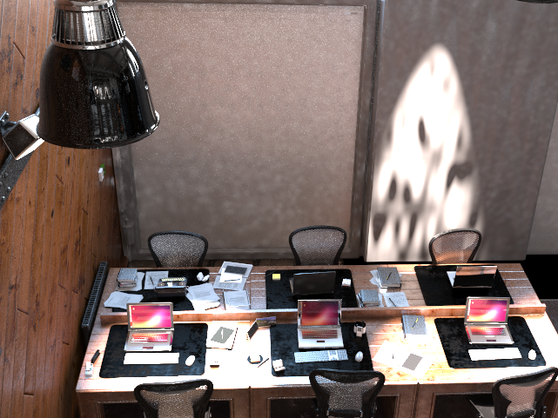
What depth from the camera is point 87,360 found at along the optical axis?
6454 mm

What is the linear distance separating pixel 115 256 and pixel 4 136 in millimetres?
3897

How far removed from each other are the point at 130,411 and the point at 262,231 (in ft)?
9.25

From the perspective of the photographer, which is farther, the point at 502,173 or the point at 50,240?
the point at 502,173

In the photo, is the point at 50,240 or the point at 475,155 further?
the point at 475,155

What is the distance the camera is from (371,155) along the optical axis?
8311mm

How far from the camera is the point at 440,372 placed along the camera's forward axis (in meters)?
6.32

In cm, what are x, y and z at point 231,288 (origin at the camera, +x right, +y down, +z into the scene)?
(-44, 76, 733)

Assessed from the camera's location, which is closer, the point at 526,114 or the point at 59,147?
the point at 59,147

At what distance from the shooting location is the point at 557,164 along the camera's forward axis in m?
8.67

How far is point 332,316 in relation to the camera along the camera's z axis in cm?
673

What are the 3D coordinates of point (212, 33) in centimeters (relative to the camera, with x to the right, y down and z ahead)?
(-66, -176, 784)

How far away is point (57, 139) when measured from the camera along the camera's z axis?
2.79m

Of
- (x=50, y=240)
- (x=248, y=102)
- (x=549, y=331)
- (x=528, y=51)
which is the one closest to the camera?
(x=50, y=240)

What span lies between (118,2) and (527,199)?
4.80 metres

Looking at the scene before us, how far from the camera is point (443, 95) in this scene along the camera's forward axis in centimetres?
787

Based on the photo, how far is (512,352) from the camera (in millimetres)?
6509

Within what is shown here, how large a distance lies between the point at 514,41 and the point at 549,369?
11.2 ft

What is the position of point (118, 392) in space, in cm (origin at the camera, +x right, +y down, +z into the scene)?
(-127, 146, 616)

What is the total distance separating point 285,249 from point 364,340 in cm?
261

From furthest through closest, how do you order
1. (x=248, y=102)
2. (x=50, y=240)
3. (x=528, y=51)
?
(x=248, y=102), (x=528, y=51), (x=50, y=240)

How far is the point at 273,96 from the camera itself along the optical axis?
8.19m

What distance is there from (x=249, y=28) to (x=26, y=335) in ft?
12.9
